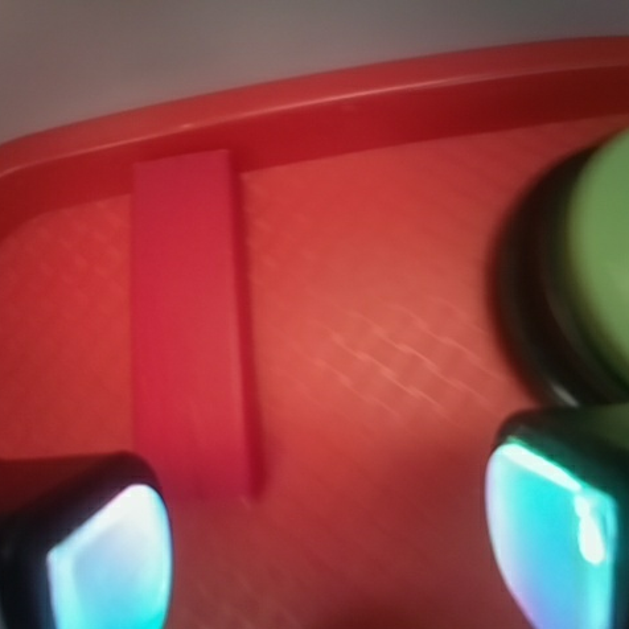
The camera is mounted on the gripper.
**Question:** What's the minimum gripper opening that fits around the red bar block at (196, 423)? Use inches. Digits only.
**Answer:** 1.1

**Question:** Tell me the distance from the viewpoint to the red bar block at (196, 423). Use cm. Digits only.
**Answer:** 10.4

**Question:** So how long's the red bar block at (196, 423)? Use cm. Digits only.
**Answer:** 8.9

